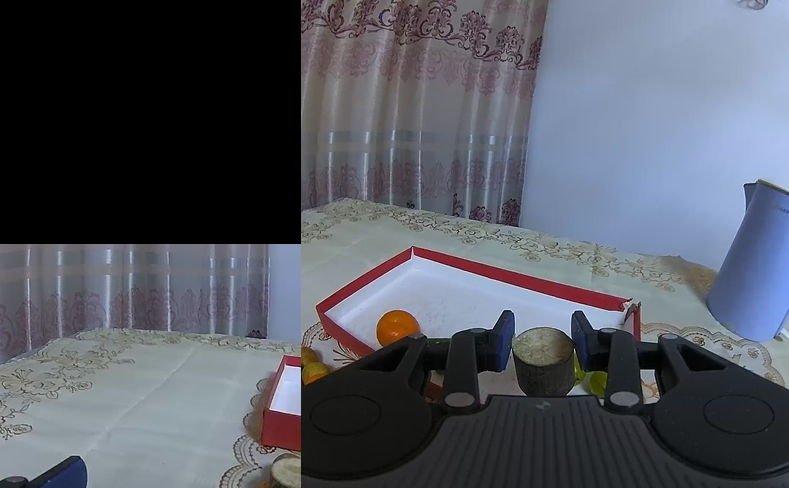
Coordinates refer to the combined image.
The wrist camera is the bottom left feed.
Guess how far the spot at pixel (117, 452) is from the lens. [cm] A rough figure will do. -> Around 28 cm.
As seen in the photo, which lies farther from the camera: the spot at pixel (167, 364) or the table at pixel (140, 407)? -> The spot at pixel (167, 364).
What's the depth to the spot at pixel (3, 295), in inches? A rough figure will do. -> Around 28 in.
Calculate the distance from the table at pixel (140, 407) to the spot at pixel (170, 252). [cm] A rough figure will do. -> Around 72 cm.
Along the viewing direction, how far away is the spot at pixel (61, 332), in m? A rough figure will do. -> Around 0.88 m.
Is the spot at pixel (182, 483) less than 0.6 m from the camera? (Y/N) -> Y.
